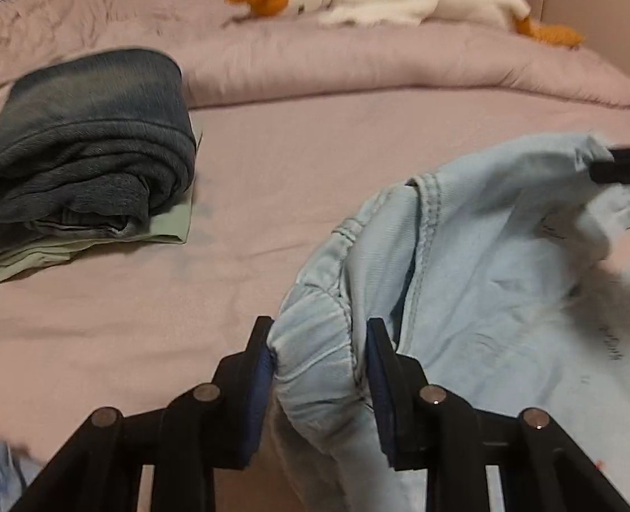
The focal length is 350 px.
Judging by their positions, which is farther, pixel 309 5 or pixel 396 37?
pixel 309 5

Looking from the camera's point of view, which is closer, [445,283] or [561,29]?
[445,283]

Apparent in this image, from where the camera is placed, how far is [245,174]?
296 millimetres

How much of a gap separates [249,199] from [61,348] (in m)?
0.186

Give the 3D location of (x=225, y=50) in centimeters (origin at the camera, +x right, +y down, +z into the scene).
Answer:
(-10.5, -23.5, 33.9)

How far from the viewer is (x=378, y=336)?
95 millimetres

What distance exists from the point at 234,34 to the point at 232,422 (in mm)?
447

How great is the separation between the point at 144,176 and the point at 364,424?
0.659ft

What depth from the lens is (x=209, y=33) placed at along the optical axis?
1.266ft

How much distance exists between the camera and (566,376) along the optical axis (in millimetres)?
141

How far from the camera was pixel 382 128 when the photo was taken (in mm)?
354

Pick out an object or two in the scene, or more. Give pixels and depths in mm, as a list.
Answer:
- green garment [173,224]: 241 mm
- bed [300,187]: 288 mm
- light blue pants [503,267]: 163 mm

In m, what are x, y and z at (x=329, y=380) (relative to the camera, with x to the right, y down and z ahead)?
(0.005, 0.040, 0.106)

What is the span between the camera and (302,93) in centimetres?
38.2

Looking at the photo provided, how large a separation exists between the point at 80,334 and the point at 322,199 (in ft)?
0.693

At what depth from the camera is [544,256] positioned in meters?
0.164

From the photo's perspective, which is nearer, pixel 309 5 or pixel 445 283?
pixel 445 283

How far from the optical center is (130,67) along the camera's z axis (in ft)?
0.756
